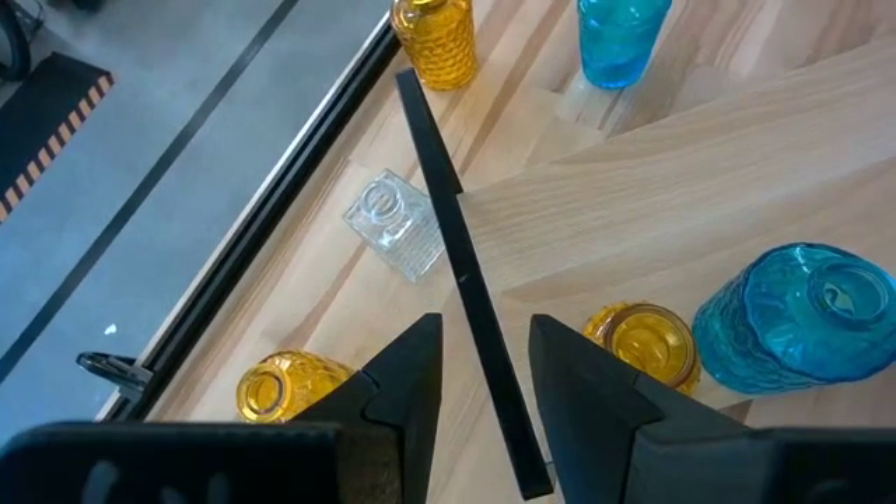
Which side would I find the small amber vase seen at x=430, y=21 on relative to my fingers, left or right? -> Looks like left.
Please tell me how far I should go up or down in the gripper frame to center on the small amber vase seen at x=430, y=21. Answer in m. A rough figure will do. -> Move the gripper 0.11 meters up.
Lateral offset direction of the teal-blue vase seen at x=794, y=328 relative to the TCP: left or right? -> Right, as far as I can tell.
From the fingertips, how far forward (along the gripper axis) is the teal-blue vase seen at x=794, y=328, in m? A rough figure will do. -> Approximately 0.07 meters.
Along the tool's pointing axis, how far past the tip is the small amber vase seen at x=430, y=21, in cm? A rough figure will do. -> 32 centimeters forward.
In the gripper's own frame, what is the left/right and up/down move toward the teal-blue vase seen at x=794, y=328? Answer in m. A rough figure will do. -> Move 0.14 meters right and 0.04 meters down.
